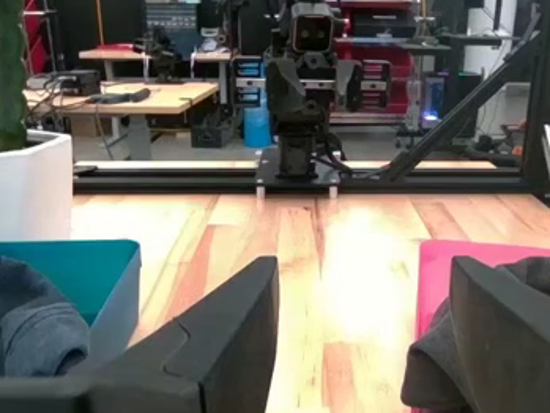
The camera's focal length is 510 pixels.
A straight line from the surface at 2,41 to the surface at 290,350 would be 367 millimetres long.
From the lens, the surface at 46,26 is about 3746 millimetres away.
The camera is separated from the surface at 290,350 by 420 millimetres.
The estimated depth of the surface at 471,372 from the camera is 91 millimetres.
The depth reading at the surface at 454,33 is 3447 millimetres.
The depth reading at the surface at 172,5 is 3533 millimetres.
